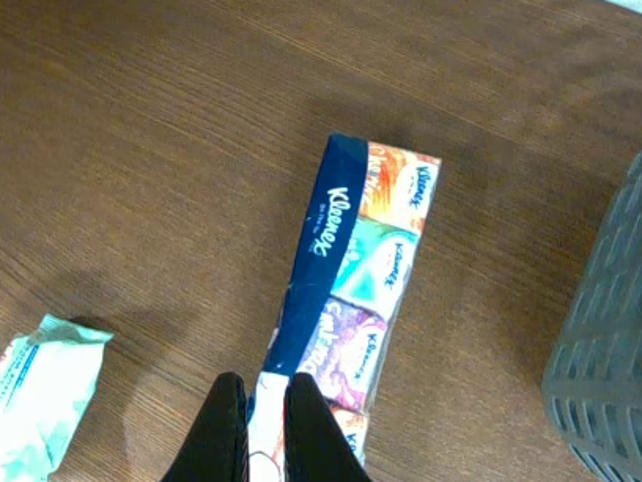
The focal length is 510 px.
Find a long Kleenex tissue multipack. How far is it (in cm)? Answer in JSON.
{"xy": [375, 181], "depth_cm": 31.5}
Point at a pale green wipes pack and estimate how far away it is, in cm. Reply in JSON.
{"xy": [29, 405], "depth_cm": 30.5}
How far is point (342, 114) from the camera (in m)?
0.393
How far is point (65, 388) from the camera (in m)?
0.310
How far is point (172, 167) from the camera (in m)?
0.389
